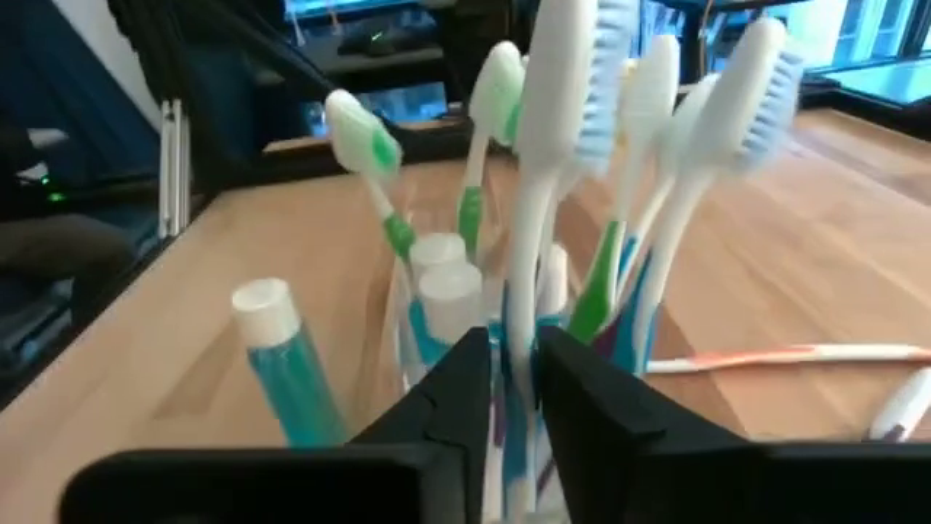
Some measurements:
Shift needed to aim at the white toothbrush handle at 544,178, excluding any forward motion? right by 0.1 inches; up by 1.6 inches
